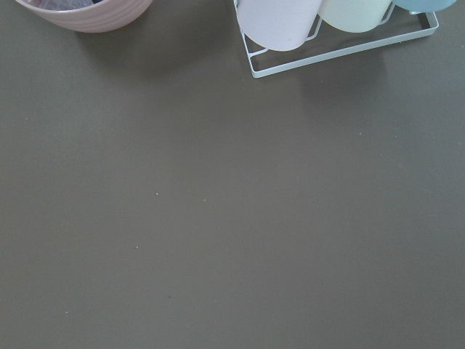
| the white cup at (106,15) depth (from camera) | 0.379 meters |
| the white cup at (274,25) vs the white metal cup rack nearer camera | the white cup |
